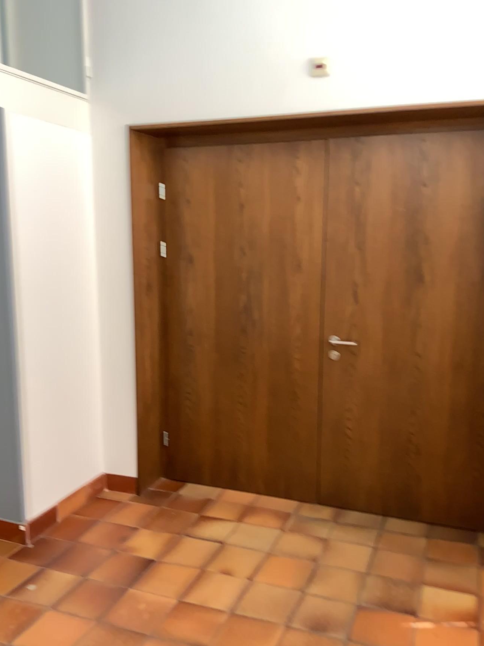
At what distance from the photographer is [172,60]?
3206mm

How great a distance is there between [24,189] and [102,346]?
1.06 m

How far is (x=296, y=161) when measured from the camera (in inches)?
130

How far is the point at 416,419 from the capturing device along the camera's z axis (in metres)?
3.28

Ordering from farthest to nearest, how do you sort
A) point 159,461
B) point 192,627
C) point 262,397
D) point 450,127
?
point 159,461, point 262,397, point 450,127, point 192,627

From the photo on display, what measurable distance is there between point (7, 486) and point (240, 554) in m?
1.25

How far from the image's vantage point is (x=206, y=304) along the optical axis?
363 cm

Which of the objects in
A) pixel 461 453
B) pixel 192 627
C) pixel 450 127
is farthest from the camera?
pixel 461 453

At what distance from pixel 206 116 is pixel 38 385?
1696 millimetres

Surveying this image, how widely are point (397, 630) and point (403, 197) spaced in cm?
206

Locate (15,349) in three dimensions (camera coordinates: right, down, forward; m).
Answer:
(-1.13, 0.13, 2.96)

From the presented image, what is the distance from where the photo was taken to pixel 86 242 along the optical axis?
355cm

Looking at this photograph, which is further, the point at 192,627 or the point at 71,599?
the point at 71,599

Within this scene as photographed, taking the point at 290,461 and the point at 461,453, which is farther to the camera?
the point at 290,461

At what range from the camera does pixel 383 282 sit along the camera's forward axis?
10.6ft

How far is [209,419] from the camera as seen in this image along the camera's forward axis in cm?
374

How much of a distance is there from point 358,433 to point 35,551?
184 cm

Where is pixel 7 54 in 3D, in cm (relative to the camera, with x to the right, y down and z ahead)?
(-138, -158, 352)

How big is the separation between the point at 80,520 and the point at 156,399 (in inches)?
33.6

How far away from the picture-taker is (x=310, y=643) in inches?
92.0

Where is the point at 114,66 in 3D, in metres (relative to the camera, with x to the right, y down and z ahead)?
(-0.71, -1.44, 3.33)

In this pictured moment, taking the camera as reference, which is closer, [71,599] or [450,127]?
[71,599]

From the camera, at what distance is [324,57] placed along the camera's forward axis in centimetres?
293
